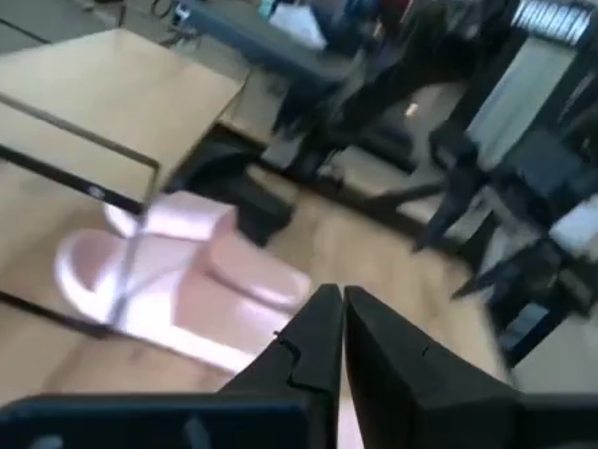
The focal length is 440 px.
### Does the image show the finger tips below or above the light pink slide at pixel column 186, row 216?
Below

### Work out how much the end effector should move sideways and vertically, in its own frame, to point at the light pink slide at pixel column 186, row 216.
Left by 13.5 cm; down by 9.2 cm

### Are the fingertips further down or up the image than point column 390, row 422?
Up

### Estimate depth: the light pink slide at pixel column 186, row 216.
46.3 cm

